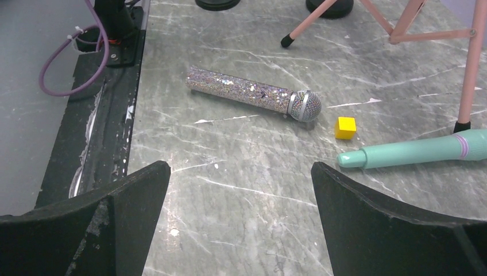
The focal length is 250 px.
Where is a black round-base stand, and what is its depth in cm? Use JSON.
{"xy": [339, 12], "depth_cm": 56.1}
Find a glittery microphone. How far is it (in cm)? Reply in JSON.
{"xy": [298, 103], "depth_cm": 38.0}
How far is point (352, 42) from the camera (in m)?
0.52
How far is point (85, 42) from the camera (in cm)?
52.5
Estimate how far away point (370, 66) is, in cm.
48.5
